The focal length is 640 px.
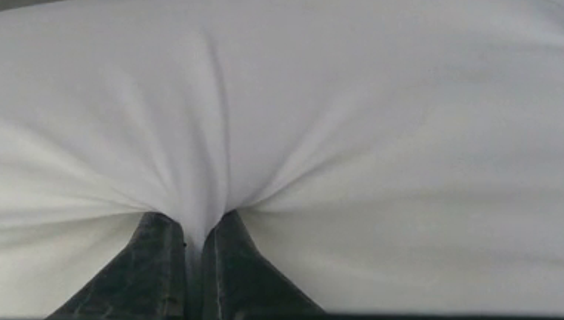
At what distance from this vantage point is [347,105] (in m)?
0.143

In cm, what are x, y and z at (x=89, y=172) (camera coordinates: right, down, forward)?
(-4.3, 0.3, 14.0)

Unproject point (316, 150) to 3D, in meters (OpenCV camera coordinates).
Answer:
(0.007, -0.002, 0.139)

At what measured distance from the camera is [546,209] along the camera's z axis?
5.25 inches

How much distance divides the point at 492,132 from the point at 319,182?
0.124ft

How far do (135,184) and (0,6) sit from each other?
0.460 m

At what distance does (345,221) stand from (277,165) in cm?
1.8

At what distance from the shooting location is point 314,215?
0.441 feet

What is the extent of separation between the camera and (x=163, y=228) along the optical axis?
0.117 m

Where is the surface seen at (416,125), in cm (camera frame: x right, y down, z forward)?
(2.8, -0.8, 14.1)

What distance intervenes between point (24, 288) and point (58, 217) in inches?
0.69

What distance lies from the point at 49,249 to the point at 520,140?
104mm

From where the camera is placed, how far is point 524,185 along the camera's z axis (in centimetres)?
13.5

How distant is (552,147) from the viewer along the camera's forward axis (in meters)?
0.138

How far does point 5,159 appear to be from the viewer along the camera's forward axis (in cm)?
14.4

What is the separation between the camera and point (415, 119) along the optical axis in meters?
0.141

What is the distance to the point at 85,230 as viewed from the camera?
0.141 m
